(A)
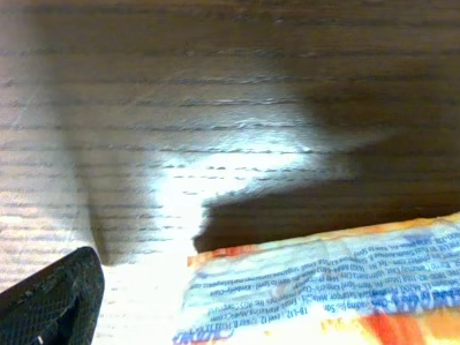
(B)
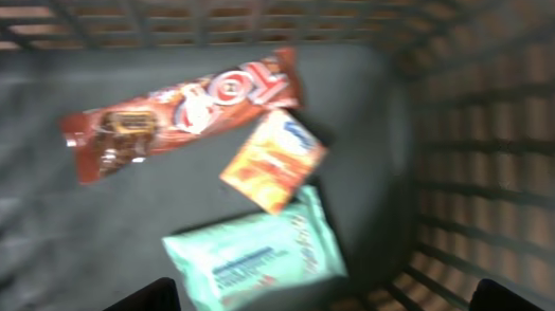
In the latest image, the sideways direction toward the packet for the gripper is left.
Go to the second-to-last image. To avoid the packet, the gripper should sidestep left.
